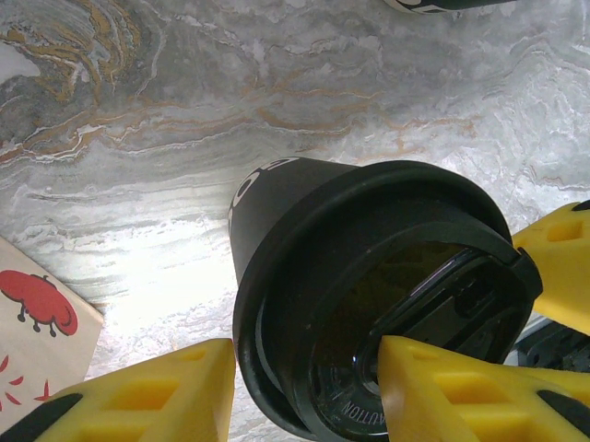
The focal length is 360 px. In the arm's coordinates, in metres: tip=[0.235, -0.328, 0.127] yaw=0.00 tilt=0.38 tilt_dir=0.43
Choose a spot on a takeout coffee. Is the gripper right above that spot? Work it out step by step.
Takeout coffee: at (369, 275)
Spot straight below the gripper: (304, 357)
Gap right in the image ≈ 0.015 m
Gap up in the image ≈ 0.022 m
Image right, in the arm's axes = (cos(yaw), sin(yaw)) = (cos(0.00), sin(0.00)) = (1.000, 0.000)
Image up, in the arm's axes = (-sin(yaw), cos(yaw)) = (0.000, 1.000)
Move = gap right × image right + gap up × image up = 0.015 × (1.000, 0.000) + 0.022 × (0.000, 1.000) = (0.015, 0.022) m
Goal = tip + move = (0.235, -0.328) + (0.015, 0.022) = (0.250, -0.306) m
Length of the move = √(0.015² + 0.022²) = 0.027 m
Lined up (within 0.02 m)? 0.027 ≥ 0.02, so no
